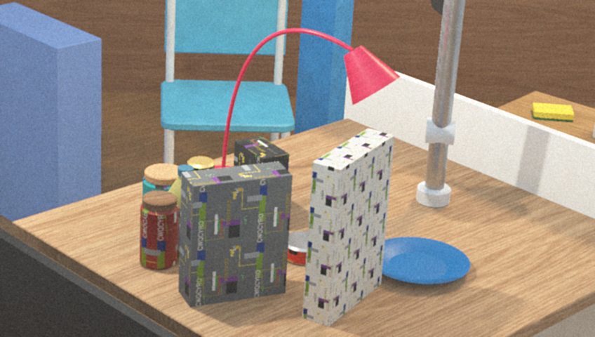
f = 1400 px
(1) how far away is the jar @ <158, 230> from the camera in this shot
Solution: 2.52 m.
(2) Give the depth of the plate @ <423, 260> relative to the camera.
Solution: 2.65 m.
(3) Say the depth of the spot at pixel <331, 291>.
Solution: 2.38 m.
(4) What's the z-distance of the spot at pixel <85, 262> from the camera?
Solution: 2.57 m.
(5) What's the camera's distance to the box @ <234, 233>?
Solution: 2.41 m.
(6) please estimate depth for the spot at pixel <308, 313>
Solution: 2.42 m.
